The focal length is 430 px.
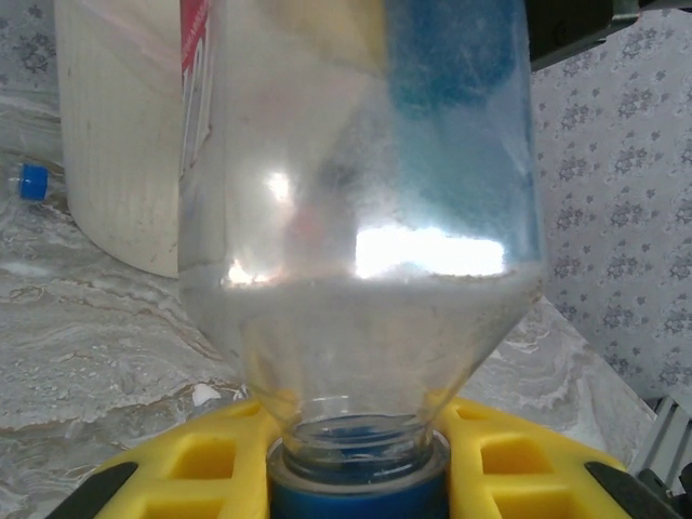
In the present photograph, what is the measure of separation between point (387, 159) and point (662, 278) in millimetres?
765

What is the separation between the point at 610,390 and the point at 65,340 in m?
0.671

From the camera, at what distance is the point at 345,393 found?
0.065 meters

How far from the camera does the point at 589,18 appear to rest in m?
0.107

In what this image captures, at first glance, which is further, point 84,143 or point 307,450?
point 84,143

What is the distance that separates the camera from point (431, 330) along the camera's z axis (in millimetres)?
63

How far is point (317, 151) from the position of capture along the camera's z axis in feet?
0.204

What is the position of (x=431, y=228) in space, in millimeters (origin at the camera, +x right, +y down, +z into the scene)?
(12, -5, 62)

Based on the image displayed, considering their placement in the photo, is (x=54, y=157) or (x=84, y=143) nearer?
(x=84, y=143)

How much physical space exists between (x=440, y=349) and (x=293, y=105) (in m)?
0.043

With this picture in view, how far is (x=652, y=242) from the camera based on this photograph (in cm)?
65.8

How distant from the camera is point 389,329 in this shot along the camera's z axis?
6.2cm

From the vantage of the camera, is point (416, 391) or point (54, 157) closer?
point (416, 391)

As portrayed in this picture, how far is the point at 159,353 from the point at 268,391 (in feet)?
1.045

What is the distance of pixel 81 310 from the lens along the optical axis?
1.119ft

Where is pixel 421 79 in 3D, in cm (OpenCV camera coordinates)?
(1.0, -2.7, 6.3)

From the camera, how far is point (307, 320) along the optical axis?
61 mm
